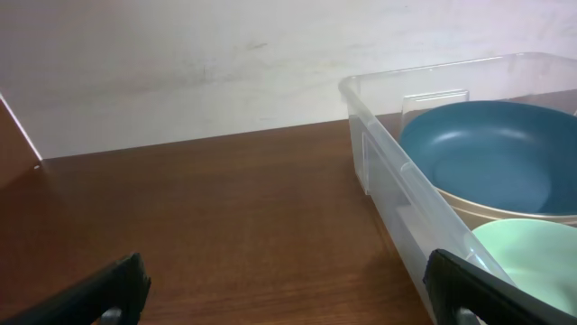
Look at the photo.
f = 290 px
- Which is the closer of the two, the point at column 425, row 113 or the point at column 282, row 106?
- The point at column 425, row 113.
- Can you tell how far the point at column 268, row 146 is from the camera? [cm]
- Approx. 55.9 cm.
- Which is at a greater distance from the camera, the point at column 400, row 251 or the point at column 165, row 137?
- The point at column 165, row 137.
- i need the depth for the point at column 250, row 307
[cm]
- Approx. 27.5 cm.
- What's the depth of the point at column 380, row 277 in this frame? [cm]
- Approx. 28.4 cm.
- The point at column 250, row 307 from the point at column 400, row 251, distance? [cm]
- Approx. 16.1 cm.
- The point at column 268, row 146 is how far from the point at column 380, row 277? [cm]
- Approx. 33.6 cm.
